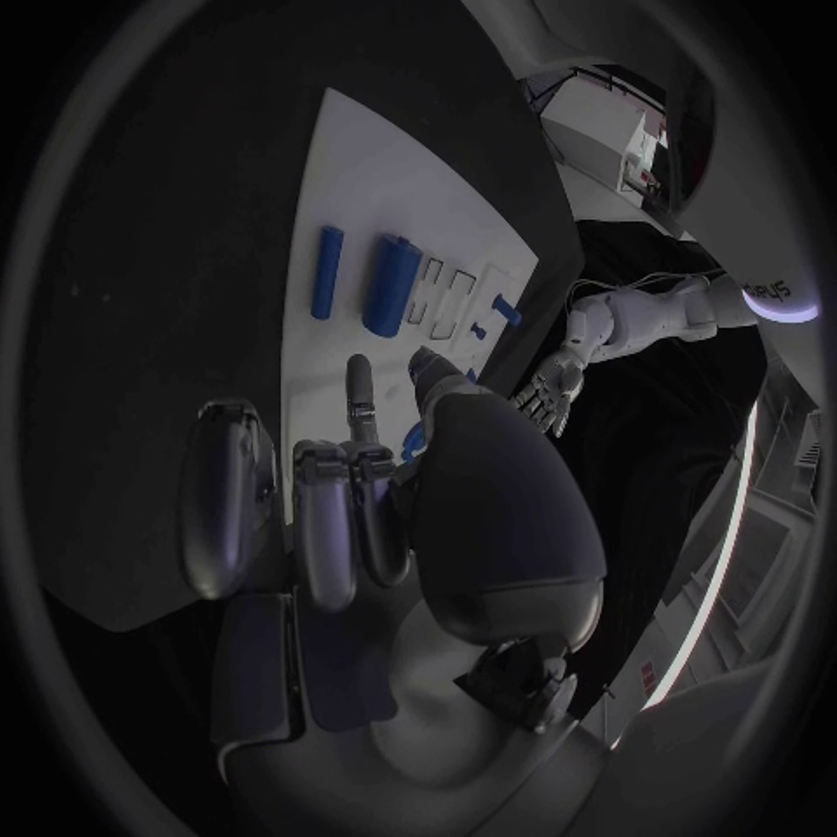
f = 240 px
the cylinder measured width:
3.1 centimetres
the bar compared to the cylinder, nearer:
the bar
